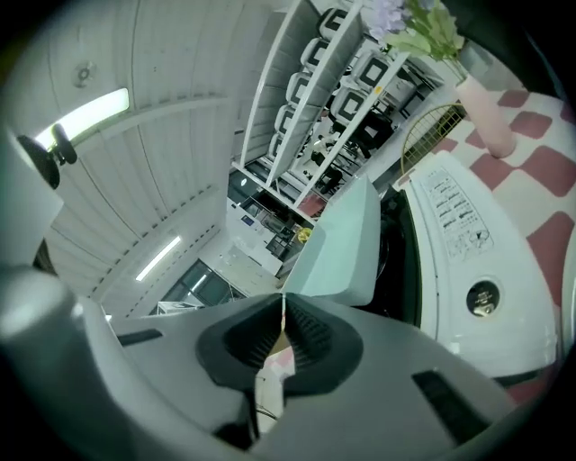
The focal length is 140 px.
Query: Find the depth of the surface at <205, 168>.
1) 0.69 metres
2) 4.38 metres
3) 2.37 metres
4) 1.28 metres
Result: 3
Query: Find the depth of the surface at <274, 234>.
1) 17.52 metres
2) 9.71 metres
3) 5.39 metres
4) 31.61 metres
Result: 3
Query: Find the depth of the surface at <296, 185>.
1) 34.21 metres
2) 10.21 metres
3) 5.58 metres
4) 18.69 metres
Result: 3
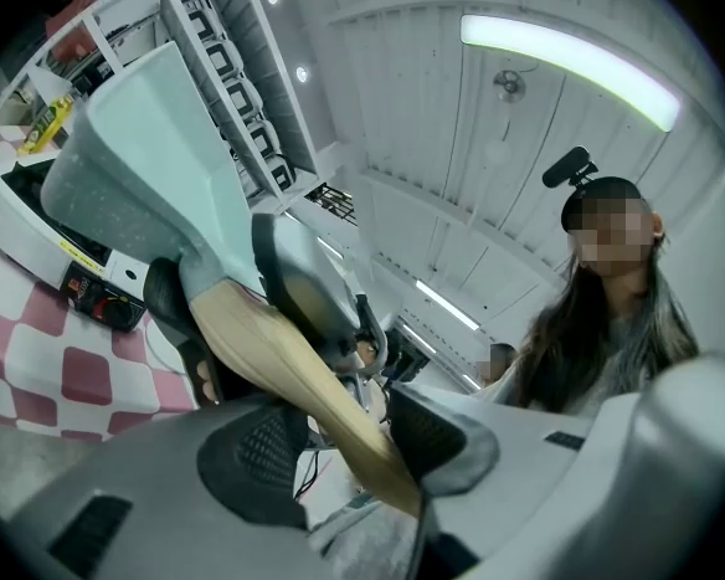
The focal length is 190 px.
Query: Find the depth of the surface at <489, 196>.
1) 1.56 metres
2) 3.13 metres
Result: 1
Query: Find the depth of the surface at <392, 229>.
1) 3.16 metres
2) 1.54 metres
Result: 1
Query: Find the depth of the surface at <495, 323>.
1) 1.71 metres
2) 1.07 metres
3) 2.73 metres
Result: 3
